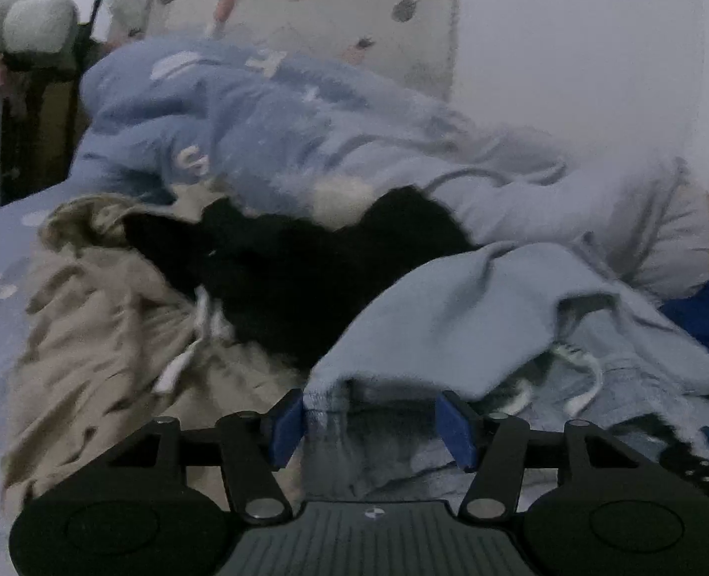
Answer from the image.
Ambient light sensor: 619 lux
**Question:** nearer the camera? the black garment near x=290, y=270 or the spot at x=152, y=42
**Answer:** The black garment near x=290, y=270

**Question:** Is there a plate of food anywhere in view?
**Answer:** No, there is no plate of food in view.

**Question:** Which is the far one, the spot at x=597, y=64 or the tan garment near x=95, y=329?
**Answer:** The spot at x=597, y=64

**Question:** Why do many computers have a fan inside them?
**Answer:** The fan moves air to carry heat away from parts such as the processor.

**Question:** What's the z-distance of the blue patterned duvet near x=245, y=135 from the camera?
**Answer:** 489 mm

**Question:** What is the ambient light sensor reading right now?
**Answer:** The ambient light sensor reads 619 lux.

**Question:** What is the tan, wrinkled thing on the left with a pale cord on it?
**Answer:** It looks like a crumpled piece of clothing with a drawstring.

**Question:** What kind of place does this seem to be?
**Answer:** It looks like a bed with clothes and bedding piled on it.

